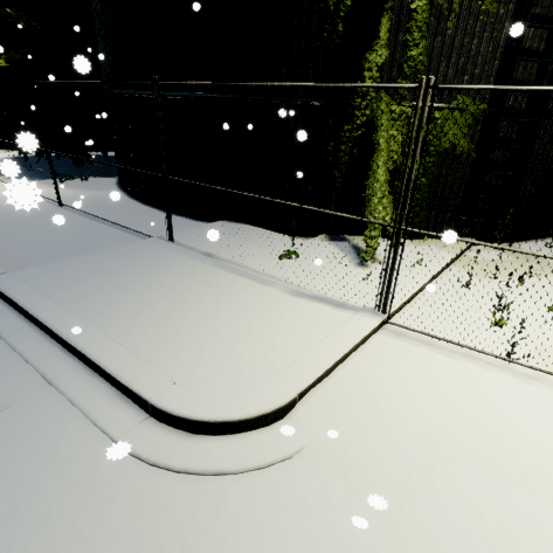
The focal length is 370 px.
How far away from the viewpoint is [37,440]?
345 centimetres

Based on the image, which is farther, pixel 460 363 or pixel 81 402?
pixel 460 363

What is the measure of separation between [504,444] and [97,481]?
12.4ft

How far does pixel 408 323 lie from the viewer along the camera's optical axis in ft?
18.3

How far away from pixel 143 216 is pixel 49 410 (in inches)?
287

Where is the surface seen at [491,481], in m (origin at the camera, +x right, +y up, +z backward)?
(1.94, -1.85, -3.21)

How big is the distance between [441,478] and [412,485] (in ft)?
1.03

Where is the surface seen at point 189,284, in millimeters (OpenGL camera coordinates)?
(-1416, -162, -6158)

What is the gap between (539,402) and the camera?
404cm

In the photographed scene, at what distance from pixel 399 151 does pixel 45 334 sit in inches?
291

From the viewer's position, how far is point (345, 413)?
3.76m

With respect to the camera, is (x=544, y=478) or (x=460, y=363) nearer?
(x=544, y=478)

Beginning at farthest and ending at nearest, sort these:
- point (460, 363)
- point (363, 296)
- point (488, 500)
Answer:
1. point (363, 296)
2. point (460, 363)
3. point (488, 500)

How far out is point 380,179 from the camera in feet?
24.1

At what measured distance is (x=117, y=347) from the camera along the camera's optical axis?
4.38m

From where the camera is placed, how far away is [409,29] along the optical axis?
7.41m

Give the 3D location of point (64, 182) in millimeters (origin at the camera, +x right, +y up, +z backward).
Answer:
(-7685, 3322, -14032)

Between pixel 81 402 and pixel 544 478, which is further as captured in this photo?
pixel 81 402

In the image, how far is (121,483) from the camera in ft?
10.1

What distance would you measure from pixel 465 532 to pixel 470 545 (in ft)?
0.32

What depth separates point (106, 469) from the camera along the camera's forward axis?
10.5 feet

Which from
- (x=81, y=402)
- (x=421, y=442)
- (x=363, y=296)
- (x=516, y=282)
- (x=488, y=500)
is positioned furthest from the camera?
(x=516, y=282)

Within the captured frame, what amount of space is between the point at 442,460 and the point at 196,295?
397cm
